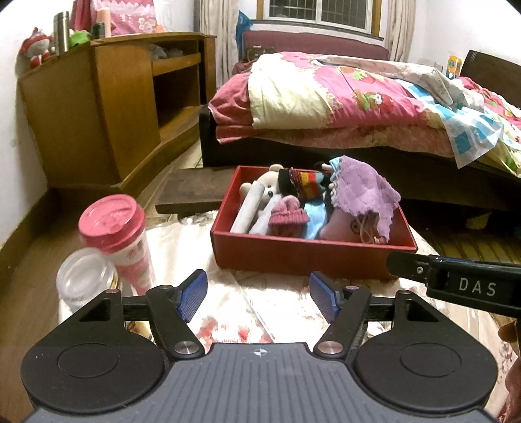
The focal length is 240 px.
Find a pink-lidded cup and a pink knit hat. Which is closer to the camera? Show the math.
Pink-lidded cup: at (111, 225), depth ≈ 21.3 cm
Pink knit hat: at (288, 219), depth ≈ 30.9 cm
Depths: 21.3 < 30.9
Closer: pink-lidded cup
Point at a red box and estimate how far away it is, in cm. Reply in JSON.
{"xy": [239, 252], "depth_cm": 32.4}
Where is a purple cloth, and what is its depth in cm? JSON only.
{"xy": [360, 191], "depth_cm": 32.0}
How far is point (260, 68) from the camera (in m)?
0.742
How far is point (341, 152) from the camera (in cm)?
58.0
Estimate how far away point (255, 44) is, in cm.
219.4
